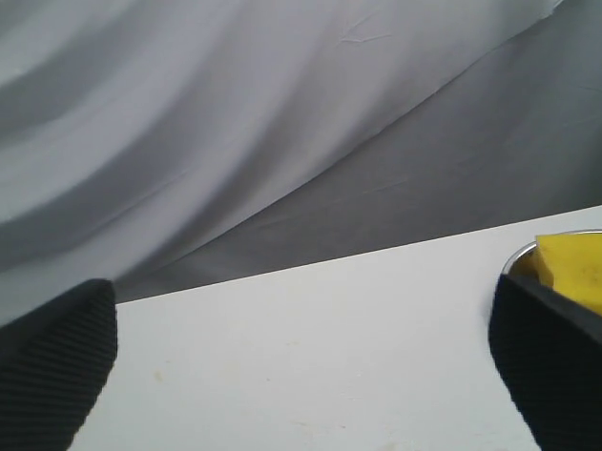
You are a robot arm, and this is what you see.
real distance the point at (222, 407) to the point at (301, 97) ... 71.5 cm
dist the point at (231, 60) to the point at (92, 169) ... 41.1 cm
sensor-to-point at (303, 51) distance ... 100.6 cm
camera-to-point at (92, 169) distance ... 109.0 cm
